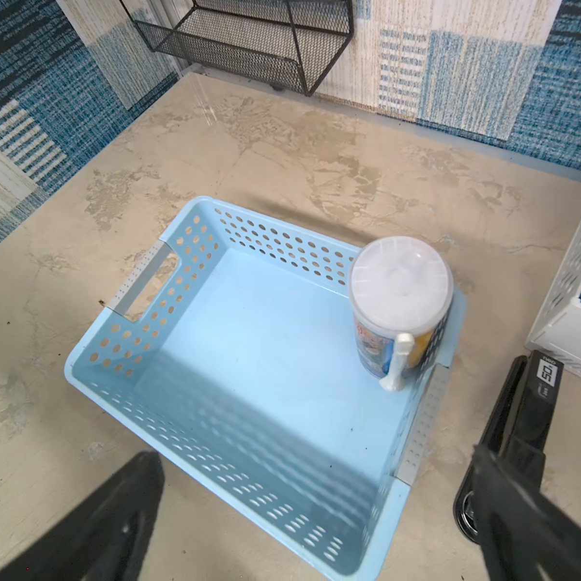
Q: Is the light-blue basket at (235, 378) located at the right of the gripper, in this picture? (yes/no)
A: no
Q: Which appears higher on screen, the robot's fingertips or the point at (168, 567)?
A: the robot's fingertips
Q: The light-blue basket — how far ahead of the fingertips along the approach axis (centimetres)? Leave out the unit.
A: 20.9
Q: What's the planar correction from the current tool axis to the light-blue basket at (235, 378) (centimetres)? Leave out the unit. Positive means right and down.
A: -8.8, 14.9
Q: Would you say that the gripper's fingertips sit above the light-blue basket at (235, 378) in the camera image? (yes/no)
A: no
